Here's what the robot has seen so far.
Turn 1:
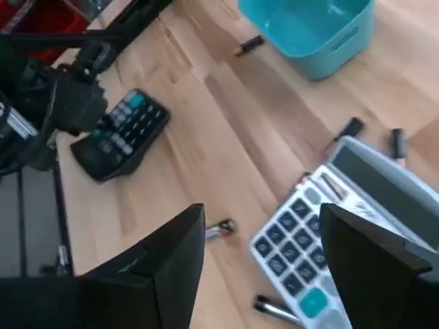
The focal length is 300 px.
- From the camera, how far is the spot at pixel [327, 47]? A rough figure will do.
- roughly 28 cm
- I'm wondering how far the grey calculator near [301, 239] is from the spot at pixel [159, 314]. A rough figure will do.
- roughly 21 cm
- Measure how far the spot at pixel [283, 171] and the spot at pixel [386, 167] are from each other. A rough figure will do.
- roughly 11 cm
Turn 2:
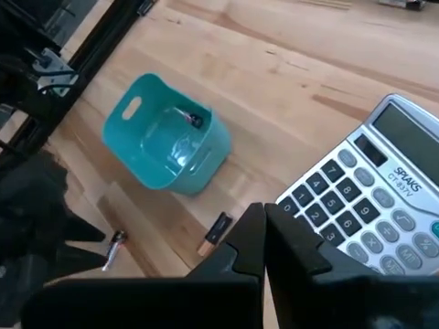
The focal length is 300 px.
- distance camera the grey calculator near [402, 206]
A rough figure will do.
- roughly 21 cm
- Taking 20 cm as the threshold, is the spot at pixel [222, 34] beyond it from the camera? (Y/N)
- Y
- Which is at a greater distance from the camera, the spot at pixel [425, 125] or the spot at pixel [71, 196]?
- the spot at pixel [71, 196]
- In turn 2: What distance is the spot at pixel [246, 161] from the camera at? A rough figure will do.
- roughly 32 cm
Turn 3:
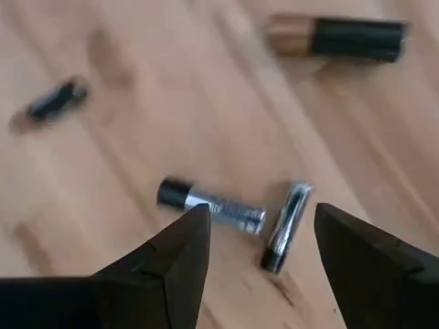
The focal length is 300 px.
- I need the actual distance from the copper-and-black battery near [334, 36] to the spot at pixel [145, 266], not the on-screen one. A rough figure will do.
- roughly 10 cm
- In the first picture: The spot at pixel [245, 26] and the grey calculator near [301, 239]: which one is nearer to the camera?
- the grey calculator near [301, 239]
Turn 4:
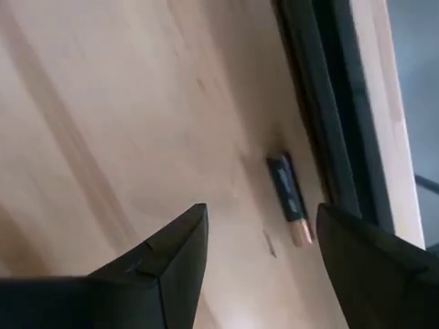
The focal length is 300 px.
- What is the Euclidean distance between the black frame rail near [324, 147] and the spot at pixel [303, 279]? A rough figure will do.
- roughly 7 cm
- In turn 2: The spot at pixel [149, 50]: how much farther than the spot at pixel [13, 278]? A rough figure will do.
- roughly 24 cm
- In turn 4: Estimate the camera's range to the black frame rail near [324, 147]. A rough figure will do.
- roughly 11 cm
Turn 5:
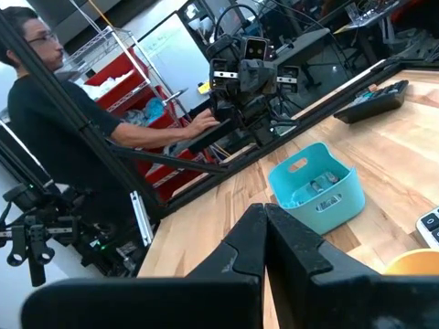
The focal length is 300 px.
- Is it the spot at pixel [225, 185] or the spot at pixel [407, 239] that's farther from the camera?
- the spot at pixel [225, 185]
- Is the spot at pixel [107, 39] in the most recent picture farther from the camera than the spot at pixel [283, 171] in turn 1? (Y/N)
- Y
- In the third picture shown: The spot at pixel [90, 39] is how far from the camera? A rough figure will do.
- roughly 14 cm
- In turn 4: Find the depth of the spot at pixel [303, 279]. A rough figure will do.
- roughly 14 cm
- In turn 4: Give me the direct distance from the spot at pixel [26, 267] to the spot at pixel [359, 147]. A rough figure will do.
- roughly 14 cm
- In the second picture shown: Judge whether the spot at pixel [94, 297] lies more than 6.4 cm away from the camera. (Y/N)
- N
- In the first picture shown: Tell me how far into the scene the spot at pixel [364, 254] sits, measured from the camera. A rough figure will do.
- roughly 7 cm
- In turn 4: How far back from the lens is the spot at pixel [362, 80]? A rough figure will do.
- roughly 10 cm
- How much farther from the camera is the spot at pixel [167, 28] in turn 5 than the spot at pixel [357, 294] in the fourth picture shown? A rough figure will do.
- 263 cm
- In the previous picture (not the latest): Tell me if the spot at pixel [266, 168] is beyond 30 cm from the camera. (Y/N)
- N
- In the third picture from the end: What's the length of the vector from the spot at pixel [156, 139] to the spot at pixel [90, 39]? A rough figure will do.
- roughly 6 cm
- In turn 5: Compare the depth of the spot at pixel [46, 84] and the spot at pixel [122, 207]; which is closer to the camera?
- the spot at pixel [46, 84]
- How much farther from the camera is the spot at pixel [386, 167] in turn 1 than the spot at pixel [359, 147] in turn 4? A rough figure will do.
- 12 cm
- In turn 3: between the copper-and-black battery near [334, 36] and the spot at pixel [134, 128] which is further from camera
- the spot at pixel [134, 128]
